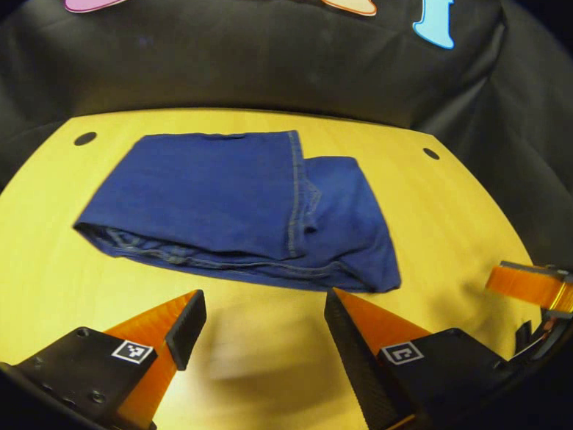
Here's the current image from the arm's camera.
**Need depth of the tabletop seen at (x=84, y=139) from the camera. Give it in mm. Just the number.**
300

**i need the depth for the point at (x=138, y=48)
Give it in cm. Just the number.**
27.3

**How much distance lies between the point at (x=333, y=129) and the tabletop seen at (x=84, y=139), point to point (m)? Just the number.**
0.513

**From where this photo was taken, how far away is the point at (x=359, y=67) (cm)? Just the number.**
40.0

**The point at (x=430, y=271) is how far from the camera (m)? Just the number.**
0.259

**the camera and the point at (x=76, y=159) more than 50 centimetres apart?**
no

